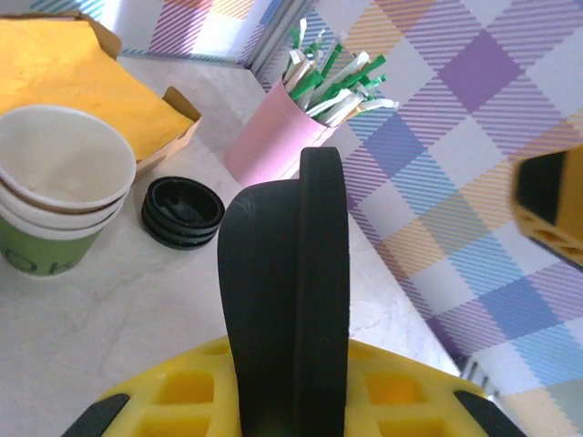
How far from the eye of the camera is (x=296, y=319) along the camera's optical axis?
60 mm

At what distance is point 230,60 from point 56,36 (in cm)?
38.3

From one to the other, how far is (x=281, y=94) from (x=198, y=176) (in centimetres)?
16.0

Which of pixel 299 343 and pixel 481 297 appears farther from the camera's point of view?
pixel 481 297

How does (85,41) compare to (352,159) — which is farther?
(352,159)

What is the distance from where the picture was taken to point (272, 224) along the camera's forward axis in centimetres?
7.3

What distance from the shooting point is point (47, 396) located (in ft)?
0.92

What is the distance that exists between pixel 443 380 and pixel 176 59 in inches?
27.29

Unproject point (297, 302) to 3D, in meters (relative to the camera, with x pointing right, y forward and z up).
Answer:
(0.002, 0.060, -0.014)

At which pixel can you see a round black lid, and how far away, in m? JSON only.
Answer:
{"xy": [183, 208], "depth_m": 0.421}

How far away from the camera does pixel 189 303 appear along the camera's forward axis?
392 millimetres

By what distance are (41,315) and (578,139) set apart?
2.231ft

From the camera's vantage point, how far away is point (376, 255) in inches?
25.82

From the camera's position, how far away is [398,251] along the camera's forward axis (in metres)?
0.70

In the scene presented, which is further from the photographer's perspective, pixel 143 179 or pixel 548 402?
pixel 548 402

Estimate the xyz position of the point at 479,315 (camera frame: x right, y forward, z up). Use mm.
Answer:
(347, 637, -172)

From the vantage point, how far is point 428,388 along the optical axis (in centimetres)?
6.3

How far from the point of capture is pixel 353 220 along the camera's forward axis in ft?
2.21
